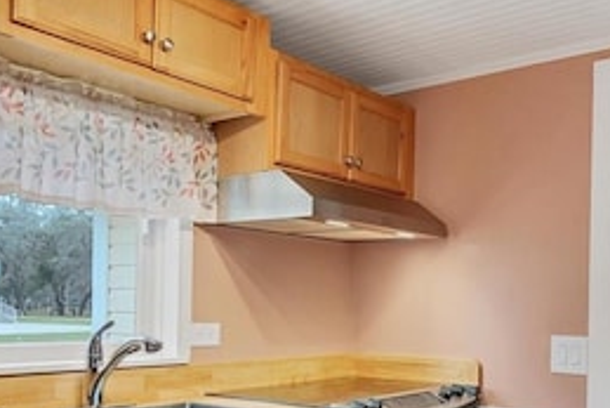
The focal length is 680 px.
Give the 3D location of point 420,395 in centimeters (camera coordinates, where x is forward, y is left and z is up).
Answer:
(237, -42, -70)

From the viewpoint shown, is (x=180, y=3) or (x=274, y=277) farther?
(x=274, y=277)

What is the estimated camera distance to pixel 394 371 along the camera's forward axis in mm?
2902

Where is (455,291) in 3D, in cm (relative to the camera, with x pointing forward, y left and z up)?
(276, -64, -37)

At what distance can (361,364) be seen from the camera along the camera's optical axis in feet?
9.88

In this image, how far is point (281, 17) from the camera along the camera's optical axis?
8.28ft

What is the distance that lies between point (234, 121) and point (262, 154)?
183 millimetres

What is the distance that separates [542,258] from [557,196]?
24cm

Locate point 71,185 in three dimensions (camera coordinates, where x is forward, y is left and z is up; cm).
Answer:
(221, 69, 4)

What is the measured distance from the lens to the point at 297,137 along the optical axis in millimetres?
2537

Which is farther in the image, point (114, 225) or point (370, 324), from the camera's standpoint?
point (370, 324)

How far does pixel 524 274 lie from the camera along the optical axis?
256 centimetres

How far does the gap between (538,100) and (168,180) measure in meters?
1.42

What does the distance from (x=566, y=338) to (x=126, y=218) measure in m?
1.66

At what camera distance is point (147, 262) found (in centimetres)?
256

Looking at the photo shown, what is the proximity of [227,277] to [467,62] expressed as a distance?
129 cm

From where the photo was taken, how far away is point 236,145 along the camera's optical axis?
255cm

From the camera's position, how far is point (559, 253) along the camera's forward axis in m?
2.47

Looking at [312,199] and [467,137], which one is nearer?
[312,199]

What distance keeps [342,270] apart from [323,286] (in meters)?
0.15

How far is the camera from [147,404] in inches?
88.7
